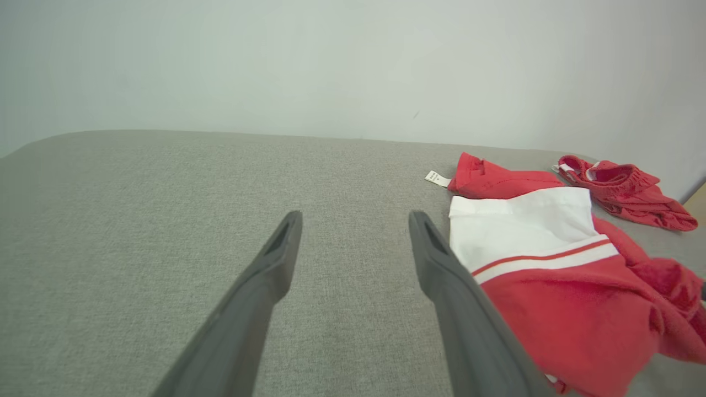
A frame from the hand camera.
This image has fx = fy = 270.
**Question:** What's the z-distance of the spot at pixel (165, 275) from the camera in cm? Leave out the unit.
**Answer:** 19.2

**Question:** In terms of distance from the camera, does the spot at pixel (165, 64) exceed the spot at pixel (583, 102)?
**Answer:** no

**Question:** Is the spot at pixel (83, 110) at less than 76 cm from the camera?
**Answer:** yes

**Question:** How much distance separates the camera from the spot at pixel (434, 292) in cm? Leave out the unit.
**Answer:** 7.9

